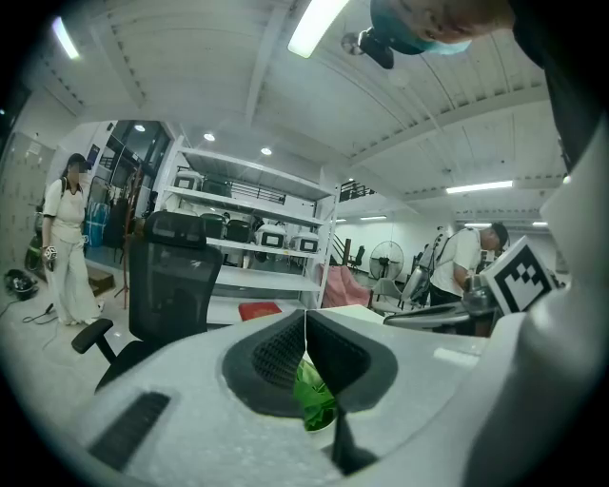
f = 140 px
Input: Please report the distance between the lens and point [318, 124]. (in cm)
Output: 186.6
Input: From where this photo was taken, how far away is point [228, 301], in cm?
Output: 175.6
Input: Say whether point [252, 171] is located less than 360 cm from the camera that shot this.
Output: Yes
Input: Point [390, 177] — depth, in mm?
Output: 2968
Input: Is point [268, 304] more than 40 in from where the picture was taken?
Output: No
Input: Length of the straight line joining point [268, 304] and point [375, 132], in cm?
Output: 260.8
